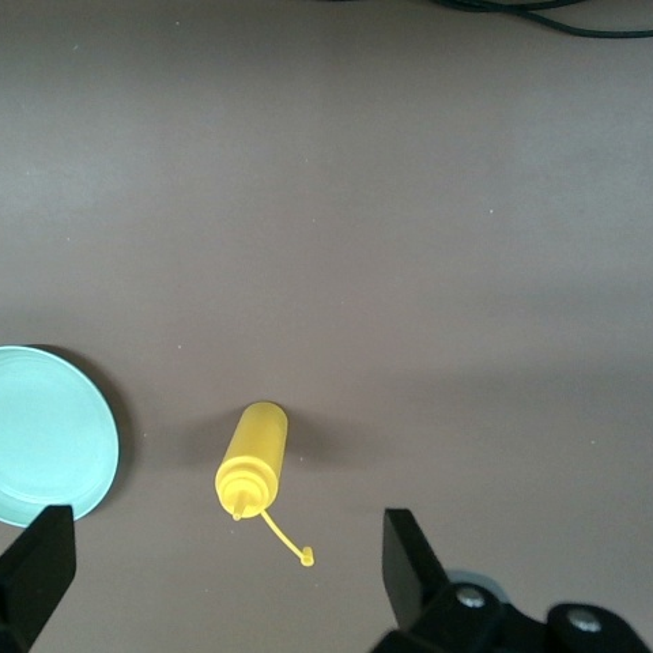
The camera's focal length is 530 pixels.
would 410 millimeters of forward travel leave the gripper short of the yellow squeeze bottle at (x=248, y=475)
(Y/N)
N
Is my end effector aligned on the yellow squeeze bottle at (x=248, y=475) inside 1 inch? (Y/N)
N
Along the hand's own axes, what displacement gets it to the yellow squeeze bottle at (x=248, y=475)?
2 millimeters left, 72 millimeters down and 213 millimeters forward
